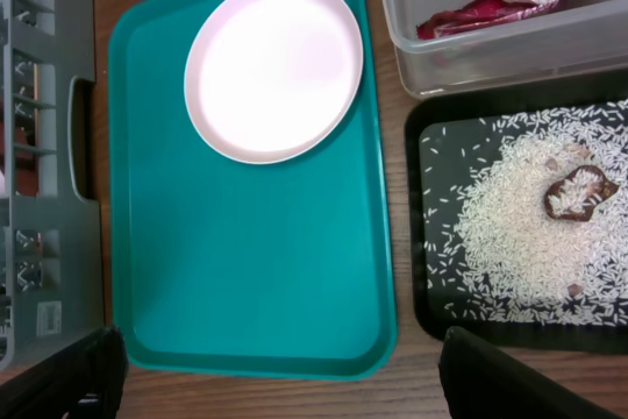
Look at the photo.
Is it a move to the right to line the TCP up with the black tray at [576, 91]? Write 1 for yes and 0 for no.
1
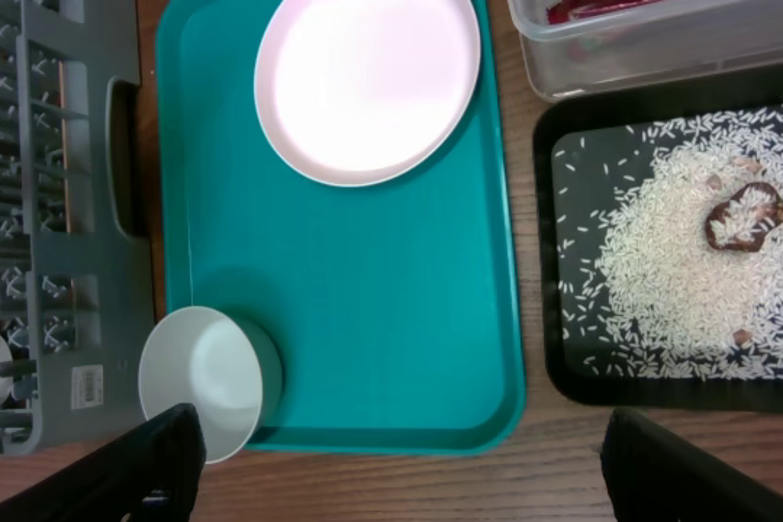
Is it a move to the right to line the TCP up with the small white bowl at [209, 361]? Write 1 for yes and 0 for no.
0
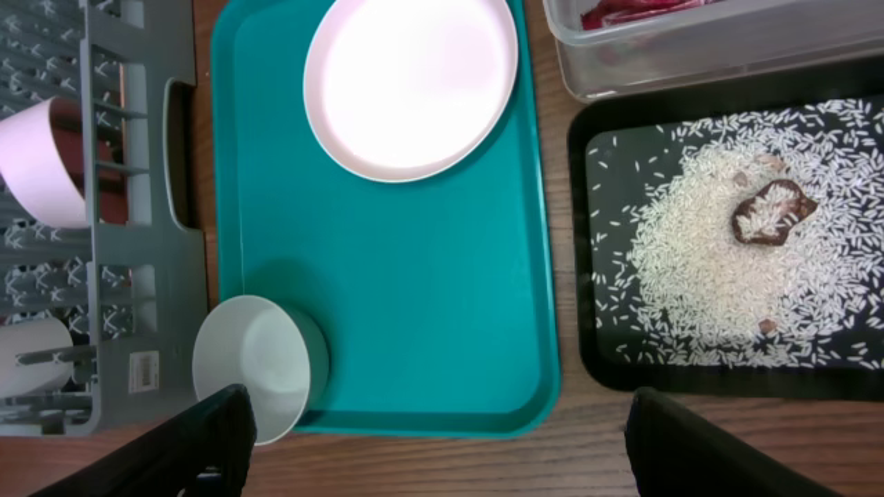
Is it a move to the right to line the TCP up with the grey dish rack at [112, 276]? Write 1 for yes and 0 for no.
0
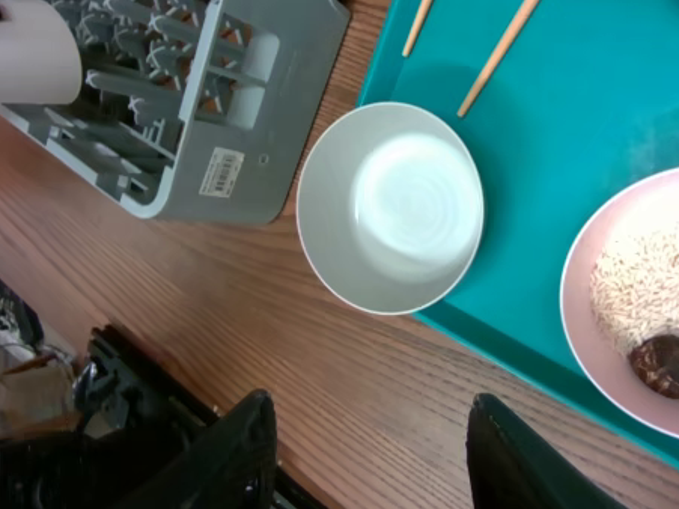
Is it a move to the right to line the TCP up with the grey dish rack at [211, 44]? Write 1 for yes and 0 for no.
0
